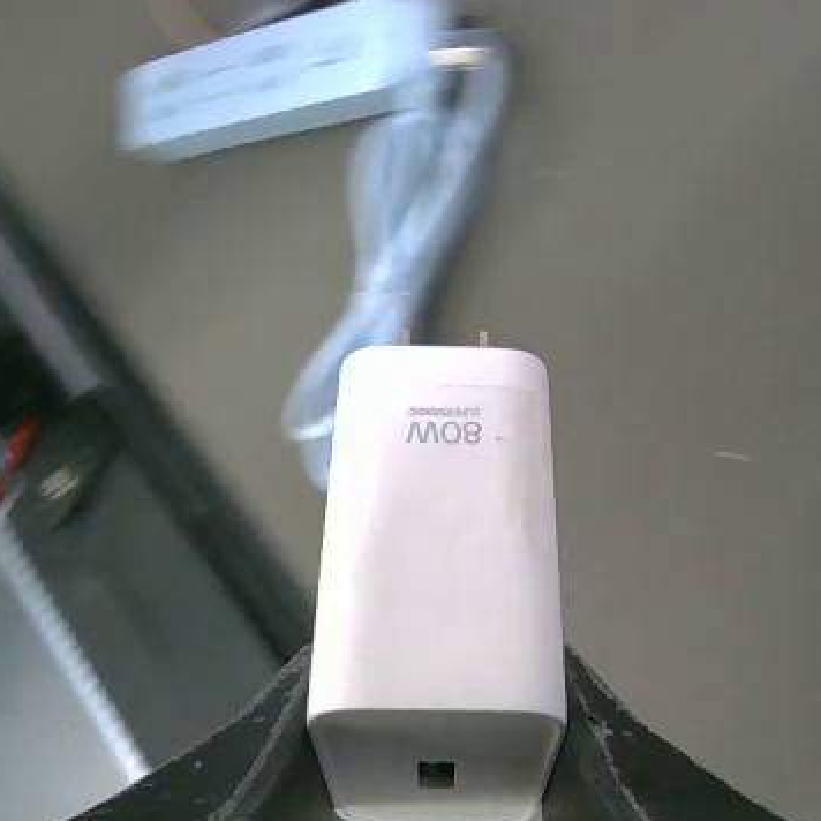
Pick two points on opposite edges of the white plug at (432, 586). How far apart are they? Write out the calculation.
True size ≈ 3.1 cm
Edge pixels: (319, 586), (559, 586)
Size in pixels = 559 - 319 = 240 px
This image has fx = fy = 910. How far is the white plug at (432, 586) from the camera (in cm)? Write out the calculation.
Depth = focal length × true size / size in pixels = 910 × 3.1 / 240 = 11.8 cm
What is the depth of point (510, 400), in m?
0.125
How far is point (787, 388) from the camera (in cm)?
34.3
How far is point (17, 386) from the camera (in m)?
0.542
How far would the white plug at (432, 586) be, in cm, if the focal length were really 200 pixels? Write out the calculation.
Depth = focal length × true size / size in pixels = 200 × 3.1 / 240 = 2.6 cm
